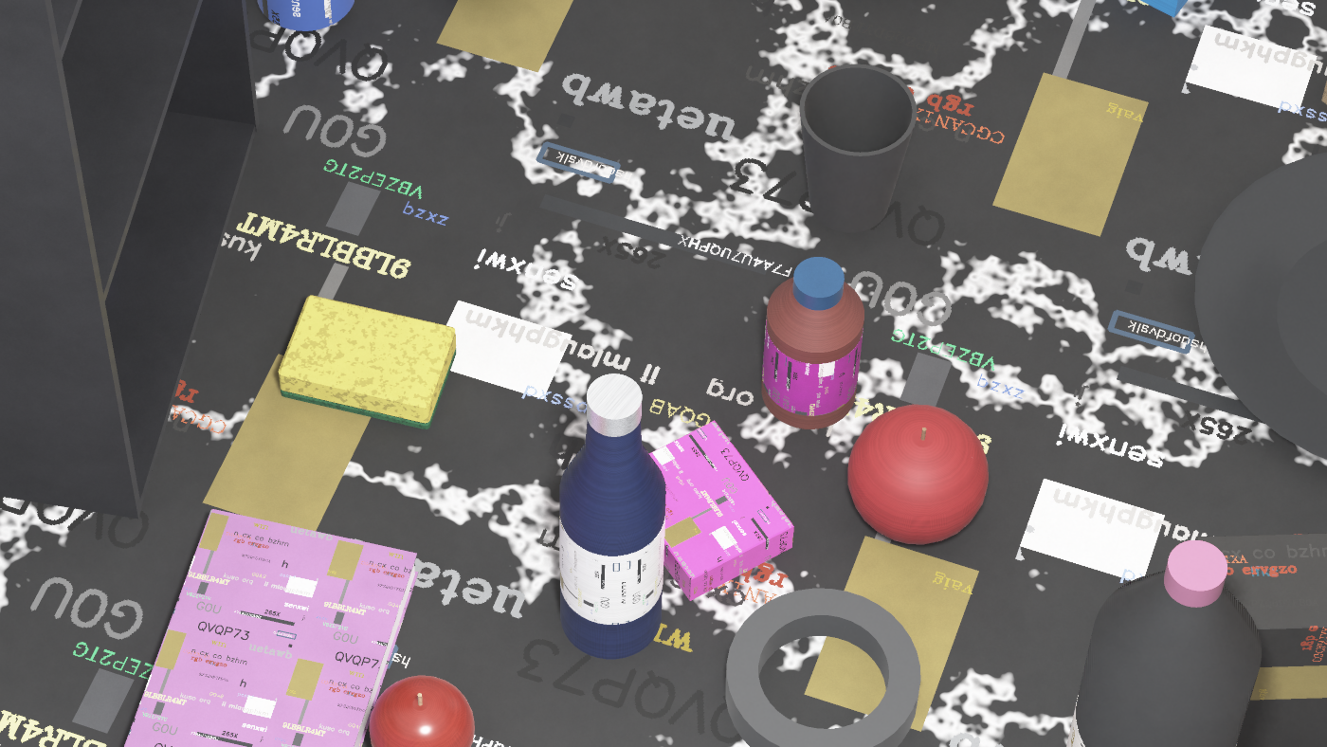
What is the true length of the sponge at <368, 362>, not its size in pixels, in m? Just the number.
0.1
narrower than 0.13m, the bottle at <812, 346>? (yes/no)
yes
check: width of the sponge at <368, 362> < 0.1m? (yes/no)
yes
